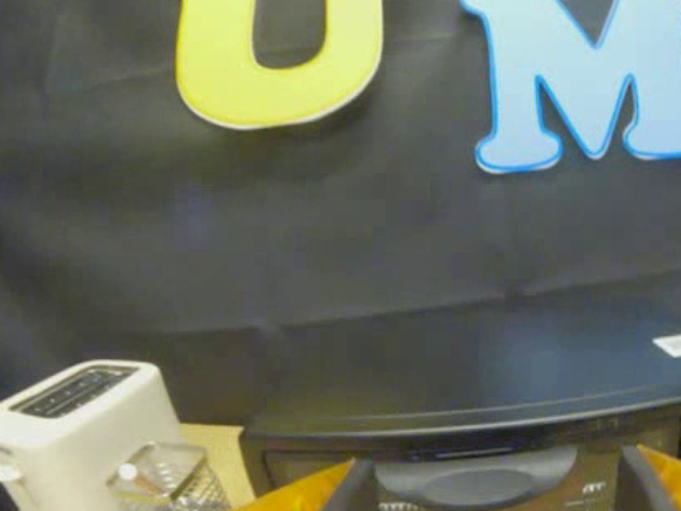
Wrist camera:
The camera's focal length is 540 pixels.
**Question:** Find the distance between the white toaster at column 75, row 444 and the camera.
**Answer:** 0.421 meters

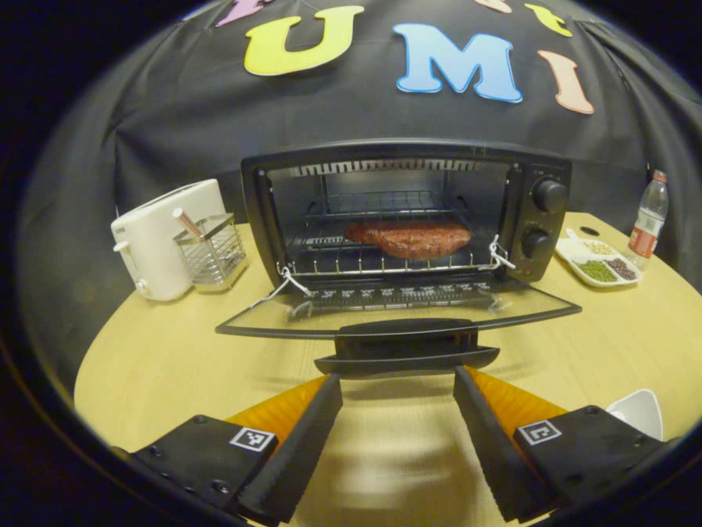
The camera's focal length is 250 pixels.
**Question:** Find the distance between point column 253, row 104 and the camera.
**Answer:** 0.491 meters

